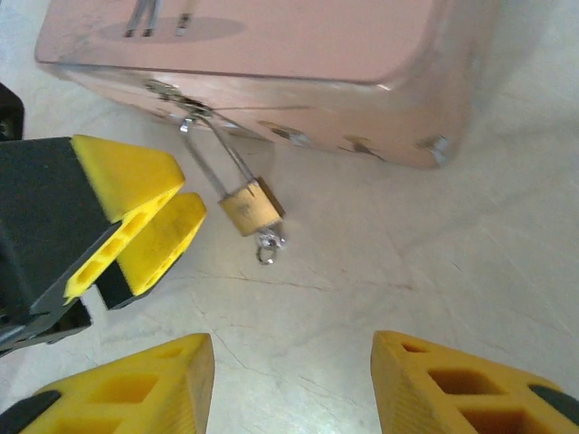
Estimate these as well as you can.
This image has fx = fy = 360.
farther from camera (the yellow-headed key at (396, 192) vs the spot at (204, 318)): Not visible
pink tin position in the image: (271, 44)
